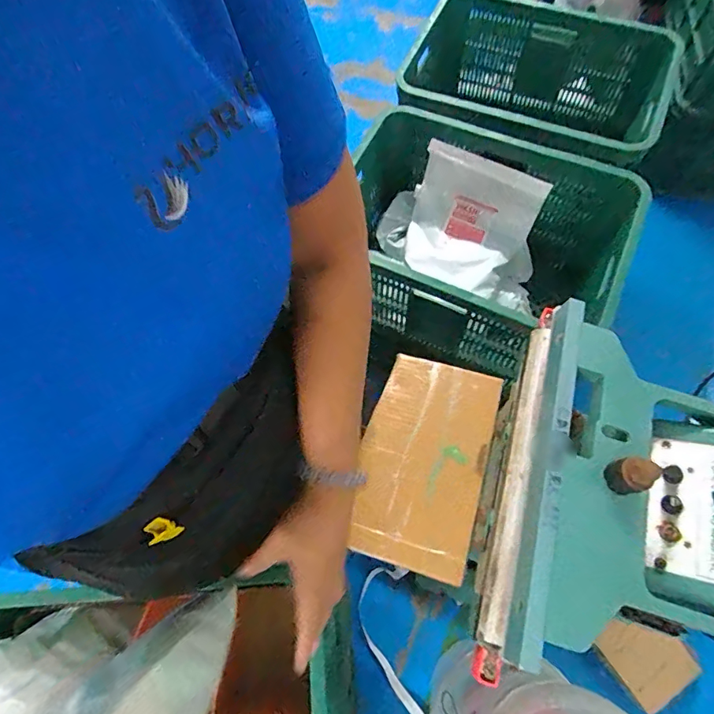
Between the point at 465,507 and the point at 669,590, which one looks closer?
the point at 669,590

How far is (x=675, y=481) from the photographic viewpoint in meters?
0.466

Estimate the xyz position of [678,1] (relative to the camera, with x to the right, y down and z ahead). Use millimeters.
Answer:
(857, -945, 1233)

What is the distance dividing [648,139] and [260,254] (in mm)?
836

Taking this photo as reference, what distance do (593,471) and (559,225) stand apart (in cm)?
67.3

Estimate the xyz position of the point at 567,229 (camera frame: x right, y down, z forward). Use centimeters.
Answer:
(43.0, -26.0, 94.5)

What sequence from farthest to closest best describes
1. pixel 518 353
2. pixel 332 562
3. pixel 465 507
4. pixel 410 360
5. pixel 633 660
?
1. pixel 633 660
2. pixel 518 353
3. pixel 410 360
4. pixel 465 507
5. pixel 332 562

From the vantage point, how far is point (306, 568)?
406 millimetres

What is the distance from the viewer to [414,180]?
39.35 inches

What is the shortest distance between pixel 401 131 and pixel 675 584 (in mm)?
901

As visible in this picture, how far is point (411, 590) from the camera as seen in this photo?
1.120 meters

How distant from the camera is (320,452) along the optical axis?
0.376 metres

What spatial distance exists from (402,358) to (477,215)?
46.2cm

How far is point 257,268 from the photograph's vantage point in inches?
10.02

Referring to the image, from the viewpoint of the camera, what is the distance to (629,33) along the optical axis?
0.997 m

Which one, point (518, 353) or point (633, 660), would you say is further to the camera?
point (633, 660)

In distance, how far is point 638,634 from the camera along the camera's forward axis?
3.097 feet

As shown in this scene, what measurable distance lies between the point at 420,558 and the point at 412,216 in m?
0.703

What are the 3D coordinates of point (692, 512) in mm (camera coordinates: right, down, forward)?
(325, 151, 449)

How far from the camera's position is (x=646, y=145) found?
80.0cm

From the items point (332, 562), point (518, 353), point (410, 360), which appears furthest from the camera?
point (518, 353)

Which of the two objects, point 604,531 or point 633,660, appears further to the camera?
point 633,660

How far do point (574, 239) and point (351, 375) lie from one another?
75.3 centimetres
